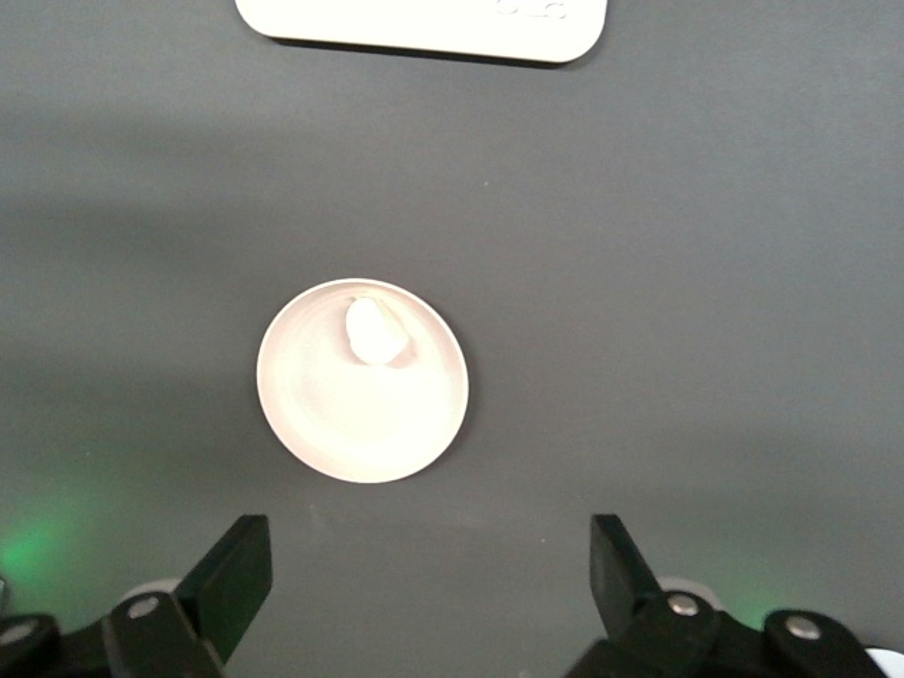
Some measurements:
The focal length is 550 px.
Quick one: depth of the plate near x=362, y=423? Give it in inches. Format: JSON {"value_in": 21.0}
What would you say the width of the plate near x=362, y=423 is? Give it in inches. Format: JSON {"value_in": 7.6}
